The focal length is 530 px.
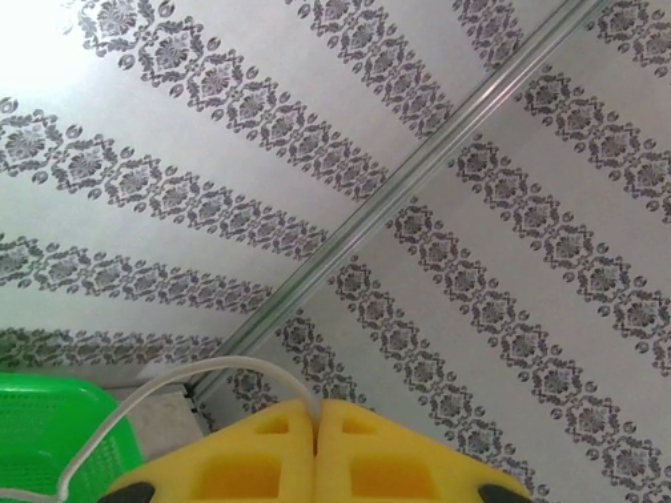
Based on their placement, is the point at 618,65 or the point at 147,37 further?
the point at 618,65

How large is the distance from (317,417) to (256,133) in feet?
1.750

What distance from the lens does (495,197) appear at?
77.2 cm

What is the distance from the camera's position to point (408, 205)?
83.5 cm

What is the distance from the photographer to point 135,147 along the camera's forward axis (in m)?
0.499

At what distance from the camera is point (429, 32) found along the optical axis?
0.628 m

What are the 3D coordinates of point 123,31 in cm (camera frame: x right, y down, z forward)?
(-17.1, -17.7, 40.7)

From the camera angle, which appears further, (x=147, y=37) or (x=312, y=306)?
(x=312, y=306)

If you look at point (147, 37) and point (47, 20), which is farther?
point (147, 37)

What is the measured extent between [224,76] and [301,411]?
0.469 metres

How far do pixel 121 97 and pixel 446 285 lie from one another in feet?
1.716

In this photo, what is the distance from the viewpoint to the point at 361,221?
0.841m

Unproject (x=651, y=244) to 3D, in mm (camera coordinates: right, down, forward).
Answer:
(397, -10, 672)

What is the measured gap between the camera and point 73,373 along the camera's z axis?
2.362 ft

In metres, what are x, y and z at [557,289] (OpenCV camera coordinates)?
(0.297, 0.051, 0.717)

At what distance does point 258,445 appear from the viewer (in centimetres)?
7.5

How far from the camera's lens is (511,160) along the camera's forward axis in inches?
30.26

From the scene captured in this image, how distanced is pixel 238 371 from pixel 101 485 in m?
0.372

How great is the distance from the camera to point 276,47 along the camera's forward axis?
20.16 inches

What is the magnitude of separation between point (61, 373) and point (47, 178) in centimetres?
34.9

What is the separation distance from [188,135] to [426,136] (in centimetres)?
40.0

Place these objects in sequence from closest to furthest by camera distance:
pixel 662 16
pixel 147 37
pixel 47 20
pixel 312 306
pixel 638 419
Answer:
1. pixel 47 20
2. pixel 147 37
3. pixel 638 419
4. pixel 662 16
5. pixel 312 306

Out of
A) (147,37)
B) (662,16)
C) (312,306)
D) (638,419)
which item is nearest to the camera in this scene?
(147,37)
